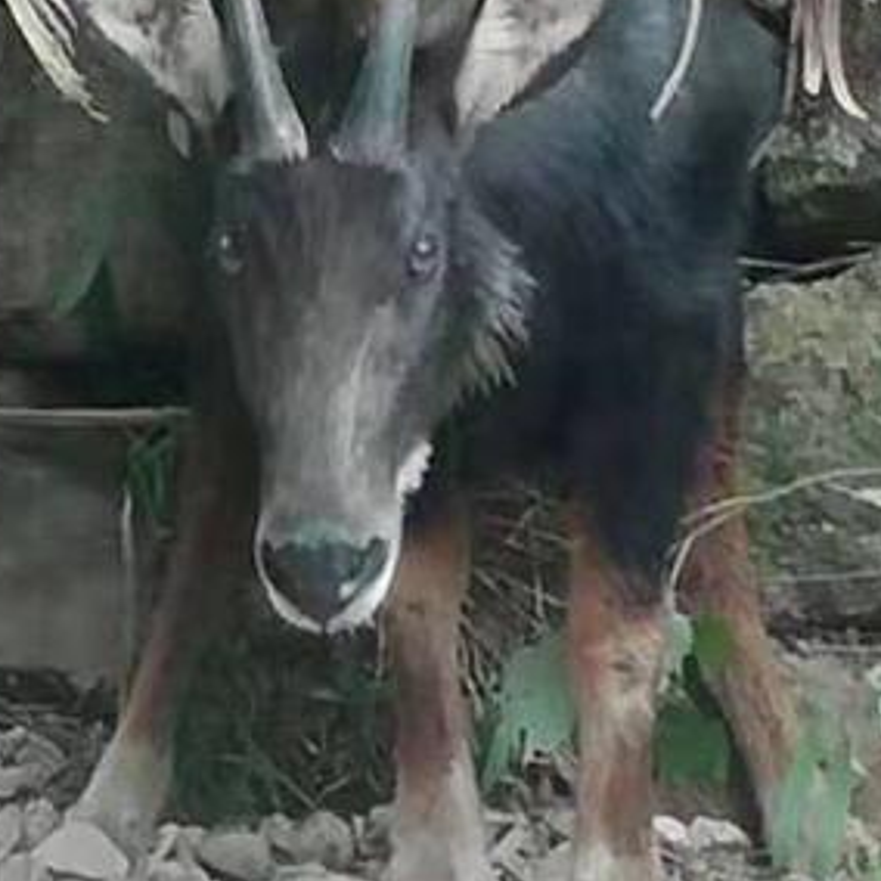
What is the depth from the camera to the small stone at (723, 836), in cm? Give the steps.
Opposite edges: (688, 835), (748, 835)
True size across the view ≈ 6.5 cm
Size in pixels = 748 − 688 = 60 px
Focal length ≈ 3840 px
Depth = focal length × true size ÷ size in pixels = 3840 × 6.5 ÷ 60 = 416.0 cm
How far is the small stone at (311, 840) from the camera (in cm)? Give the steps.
Opposite edges: (267, 831), (356, 844)
True size across the view ≈ 9.5 cm
Size in pixels = √((356 − 267)² + (844 − 831)²) = 90 px
Depth = focal length × true size ÷ size in pixels = 3840 × 9.5 ÷ 90 = 405.3 cm
